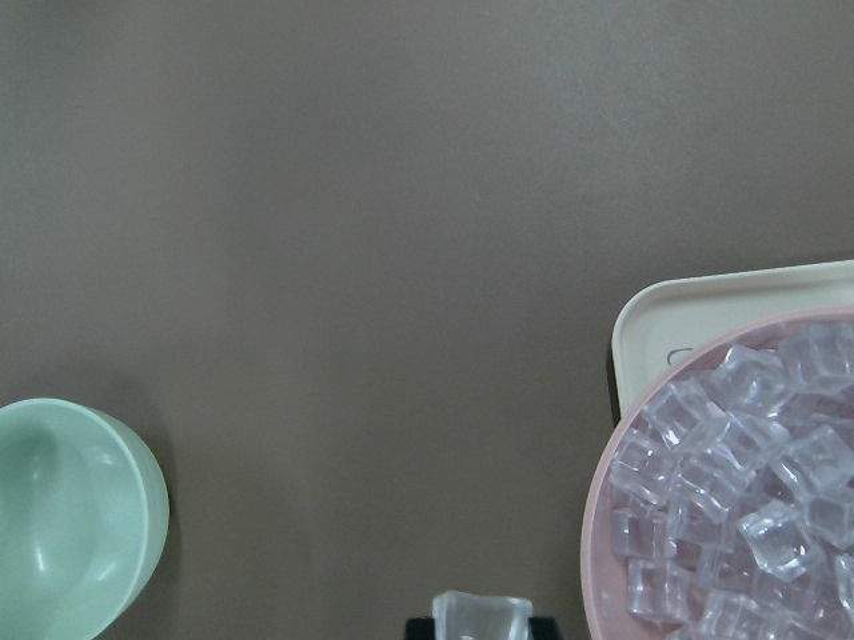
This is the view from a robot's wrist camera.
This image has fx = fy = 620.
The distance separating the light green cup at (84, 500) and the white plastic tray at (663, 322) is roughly 35.9 centimeters.
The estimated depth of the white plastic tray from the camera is 33.6 centimeters.
